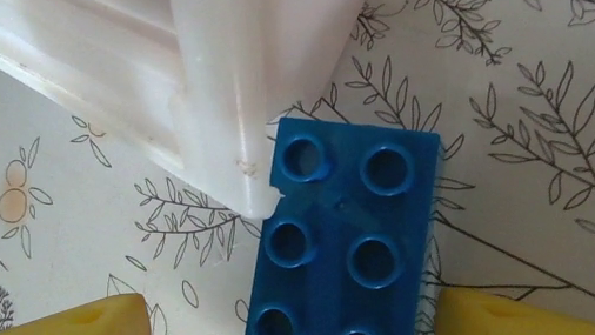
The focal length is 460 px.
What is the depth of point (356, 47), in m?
0.110
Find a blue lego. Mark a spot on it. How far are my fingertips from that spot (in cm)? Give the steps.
Where the fingertips would meet: at (292, 314), depth ≈ 9.3 cm
Blue lego: at (334, 301), depth ≈ 8.3 cm
Forward = object depth − fingertip depth = 8.3 − 9.3 = -1.0 cm
Right of the fingertips ≈ 0.7 cm
Down from the fingertips ≈ -0.6 cm
Total distance = √(forward² + right² + down²) = √((-1.0)² + 0.7² + (-0.6)²) = 1.4 cm
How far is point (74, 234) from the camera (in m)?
0.135
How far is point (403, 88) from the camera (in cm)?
10.4
